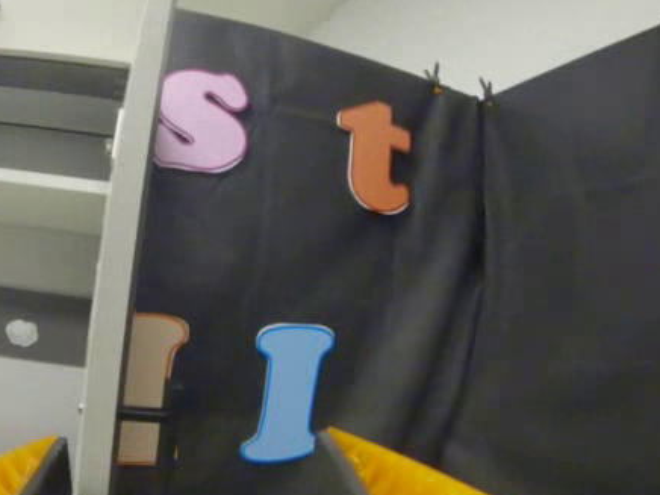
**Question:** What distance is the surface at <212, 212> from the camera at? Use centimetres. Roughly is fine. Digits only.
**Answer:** 82

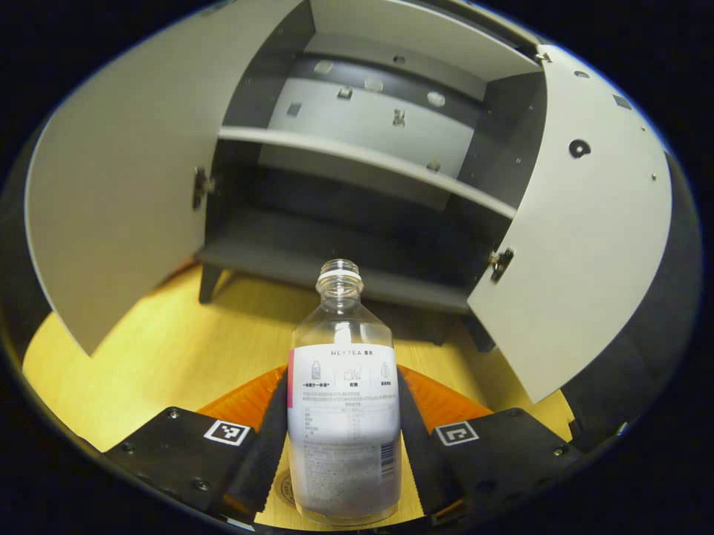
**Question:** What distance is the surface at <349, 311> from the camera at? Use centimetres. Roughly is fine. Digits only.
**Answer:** 13

